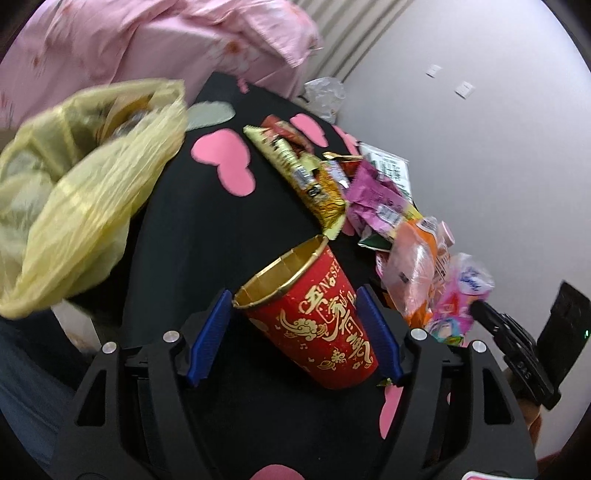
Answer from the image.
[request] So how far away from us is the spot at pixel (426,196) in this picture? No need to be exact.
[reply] 88 cm
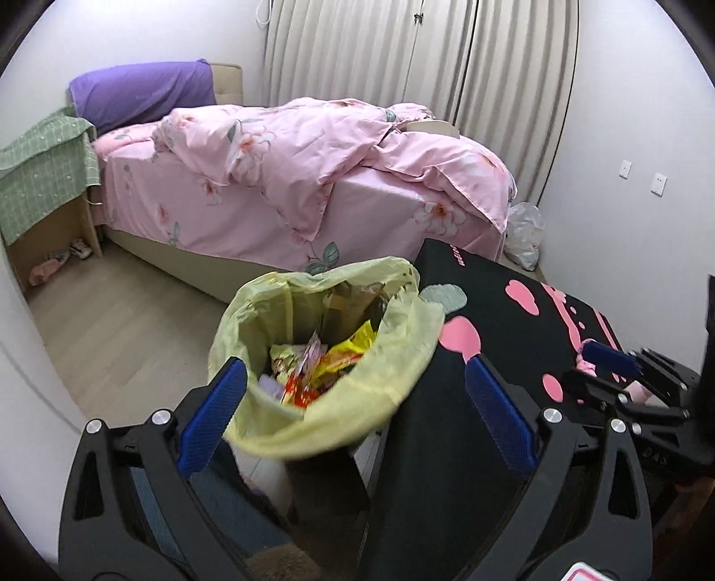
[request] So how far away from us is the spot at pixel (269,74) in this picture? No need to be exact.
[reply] 199 cm
